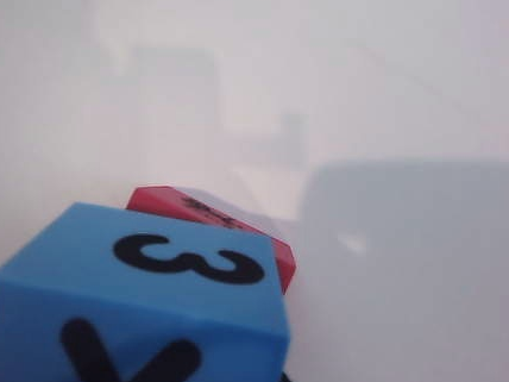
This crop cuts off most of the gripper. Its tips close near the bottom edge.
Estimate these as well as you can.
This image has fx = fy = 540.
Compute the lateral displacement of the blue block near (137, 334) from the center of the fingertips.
Right by 0.1 cm

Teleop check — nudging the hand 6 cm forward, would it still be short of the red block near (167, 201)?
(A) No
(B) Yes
B

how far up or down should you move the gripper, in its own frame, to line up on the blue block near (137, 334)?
Up by 0.9 cm

